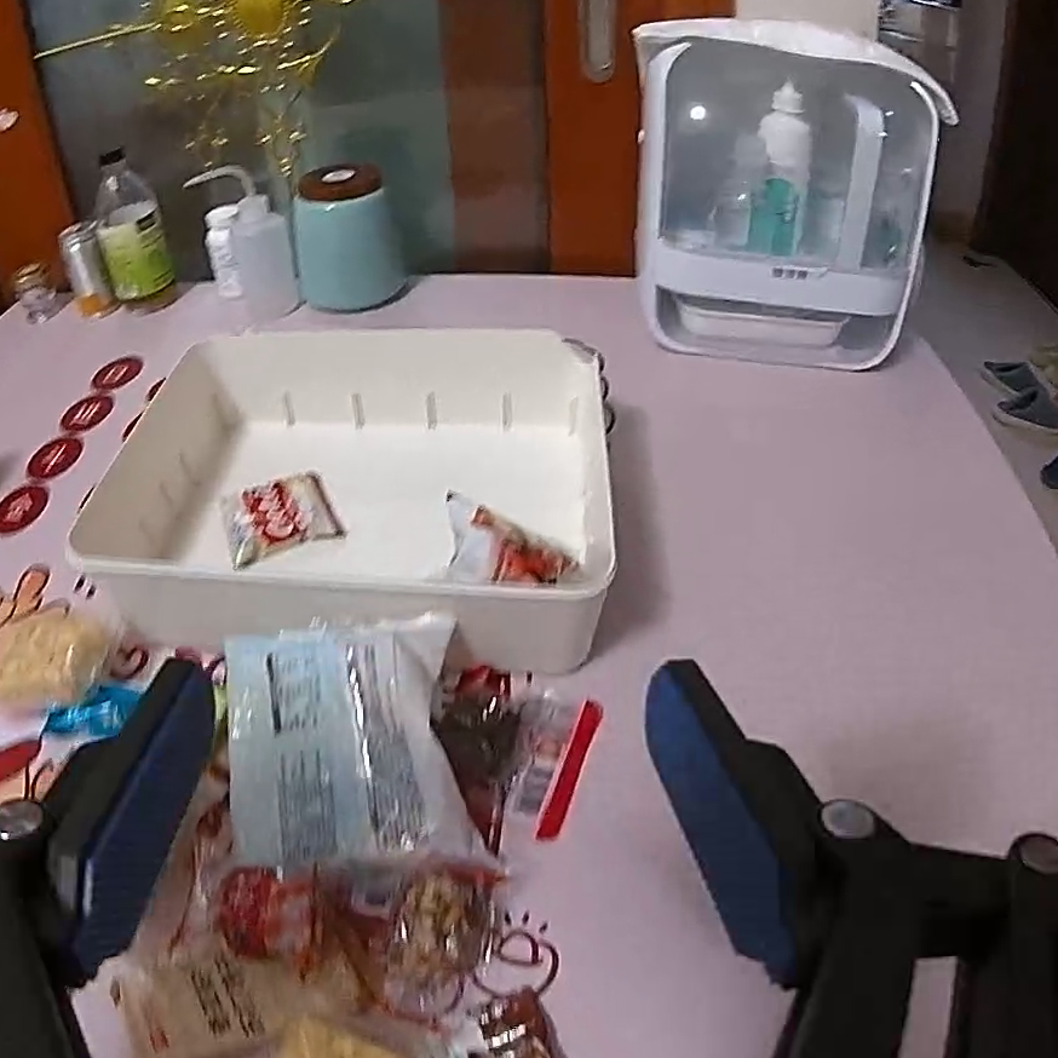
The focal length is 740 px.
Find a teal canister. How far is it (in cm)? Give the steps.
Position in the image: (343, 220)
Edges: (296, 245), (395, 231)
Size in pixels = √((395 - 296)² + (245 - 231)²) = 100 px
Physical size ≈ 10.2 cm
Distance = focal length · physical size / size in pixels = 740 · 10.2 / 100 = 75.5 cm
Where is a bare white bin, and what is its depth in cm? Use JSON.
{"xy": [403, 418], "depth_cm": 59.0}
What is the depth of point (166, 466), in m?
0.516
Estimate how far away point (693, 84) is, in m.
0.505
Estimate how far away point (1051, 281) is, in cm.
209.0
